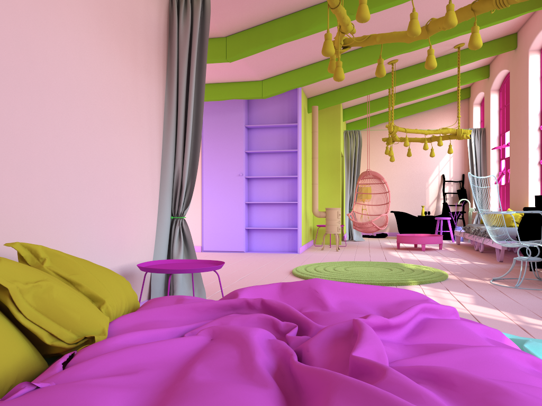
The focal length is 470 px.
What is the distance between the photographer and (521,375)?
134 centimetres

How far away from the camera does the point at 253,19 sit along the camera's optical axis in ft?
18.0

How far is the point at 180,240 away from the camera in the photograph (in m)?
4.00

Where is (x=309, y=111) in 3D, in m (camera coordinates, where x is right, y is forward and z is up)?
(0.80, 9.62, 1.99)

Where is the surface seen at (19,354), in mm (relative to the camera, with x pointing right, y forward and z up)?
(-804, 1499, -467)

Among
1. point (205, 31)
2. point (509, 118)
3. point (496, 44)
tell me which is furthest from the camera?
point (509, 118)

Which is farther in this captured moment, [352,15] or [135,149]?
[352,15]

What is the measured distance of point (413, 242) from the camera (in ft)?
29.3

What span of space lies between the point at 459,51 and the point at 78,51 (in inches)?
303

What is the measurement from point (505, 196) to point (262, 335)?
1020cm

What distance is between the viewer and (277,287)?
2.23 meters

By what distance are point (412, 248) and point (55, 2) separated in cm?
830

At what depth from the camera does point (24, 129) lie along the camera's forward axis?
93.7 inches

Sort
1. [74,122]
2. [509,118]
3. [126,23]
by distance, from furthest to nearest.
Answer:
[509,118] > [126,23] > [74,122]

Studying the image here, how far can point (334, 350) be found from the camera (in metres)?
1.42

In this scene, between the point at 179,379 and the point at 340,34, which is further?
the point at 340,34

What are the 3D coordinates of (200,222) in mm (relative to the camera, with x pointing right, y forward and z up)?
(-1324, 8795, -270)

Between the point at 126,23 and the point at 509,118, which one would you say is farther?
the point at 509,118

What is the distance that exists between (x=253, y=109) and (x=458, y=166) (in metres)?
6.98

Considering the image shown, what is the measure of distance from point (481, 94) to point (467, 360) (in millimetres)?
12137

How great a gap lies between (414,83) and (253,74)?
4935 millimetres

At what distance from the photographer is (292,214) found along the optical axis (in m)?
8.69

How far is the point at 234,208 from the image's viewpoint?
340 inches
